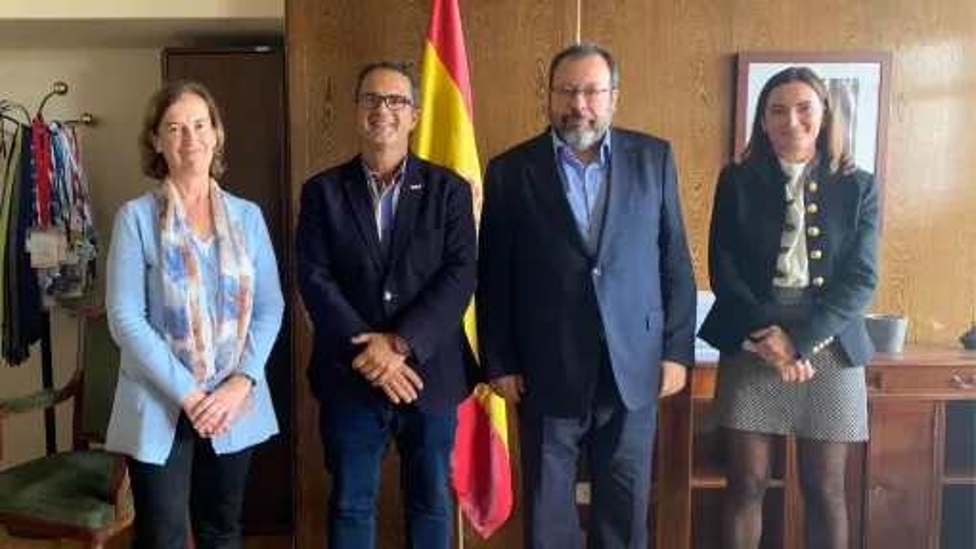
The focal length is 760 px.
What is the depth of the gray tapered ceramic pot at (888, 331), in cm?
200.8
